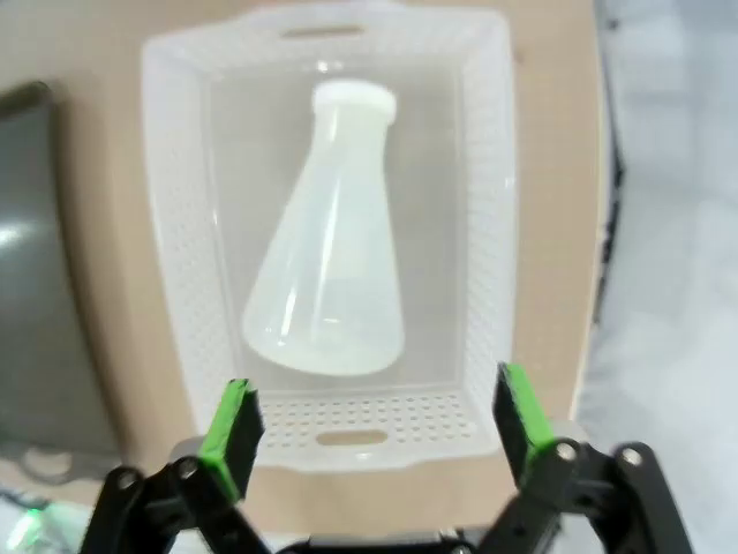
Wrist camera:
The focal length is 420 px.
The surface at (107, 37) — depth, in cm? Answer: roughly 24.8 cm
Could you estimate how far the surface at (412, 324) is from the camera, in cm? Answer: roughly 32.8 cm
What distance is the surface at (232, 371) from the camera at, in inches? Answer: roughly 12.9 in
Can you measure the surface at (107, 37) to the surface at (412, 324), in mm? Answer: roughly 350 mm
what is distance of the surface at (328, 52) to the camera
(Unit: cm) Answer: roughly 25.7 cm
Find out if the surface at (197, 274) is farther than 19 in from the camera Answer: no
